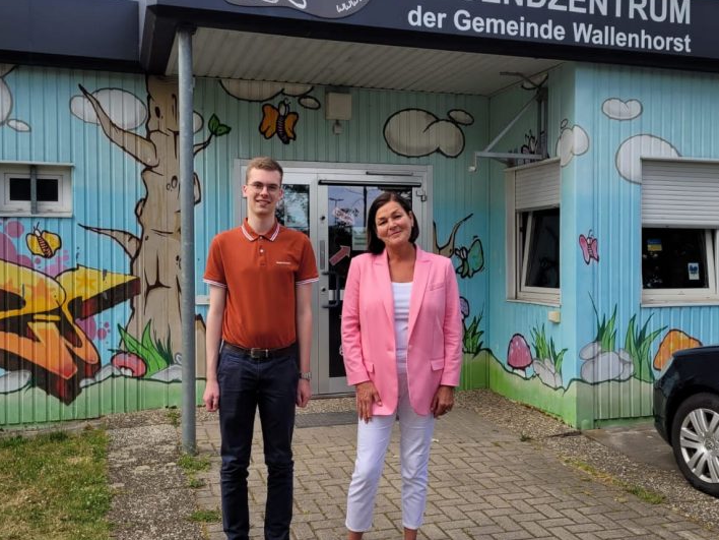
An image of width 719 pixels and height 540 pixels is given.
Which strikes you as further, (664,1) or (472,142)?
(472,142)

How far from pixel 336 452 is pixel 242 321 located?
2.66 metres

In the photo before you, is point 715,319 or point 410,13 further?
point 715,319

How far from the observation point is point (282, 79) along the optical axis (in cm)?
759

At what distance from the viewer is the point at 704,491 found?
5.24m

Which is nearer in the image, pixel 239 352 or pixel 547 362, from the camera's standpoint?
pixel 239 352

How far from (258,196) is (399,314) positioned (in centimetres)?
91

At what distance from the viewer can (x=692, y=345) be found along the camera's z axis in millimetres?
7479

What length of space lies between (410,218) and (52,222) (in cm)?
446

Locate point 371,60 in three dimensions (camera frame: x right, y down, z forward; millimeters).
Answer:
(108, -1936, 6969)

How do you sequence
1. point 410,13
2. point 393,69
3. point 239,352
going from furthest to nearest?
1. point 393,69
2. point 410,13
3. point 239,352

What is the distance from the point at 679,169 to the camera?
7.50m

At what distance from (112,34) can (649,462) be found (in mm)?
5999

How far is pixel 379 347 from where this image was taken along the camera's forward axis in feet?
12.2

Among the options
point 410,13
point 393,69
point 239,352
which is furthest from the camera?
point 393,69

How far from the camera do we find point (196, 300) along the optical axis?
739 centimetres

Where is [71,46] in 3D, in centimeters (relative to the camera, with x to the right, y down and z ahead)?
(-263, -204, 685)

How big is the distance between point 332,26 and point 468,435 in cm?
367

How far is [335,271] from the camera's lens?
25.6 feet

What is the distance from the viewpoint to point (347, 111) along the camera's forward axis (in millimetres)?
7755

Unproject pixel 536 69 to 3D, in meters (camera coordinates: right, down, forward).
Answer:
(1.73, -1.96, 7.39)

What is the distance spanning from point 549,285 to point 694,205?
162cm

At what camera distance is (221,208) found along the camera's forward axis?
24.5ft
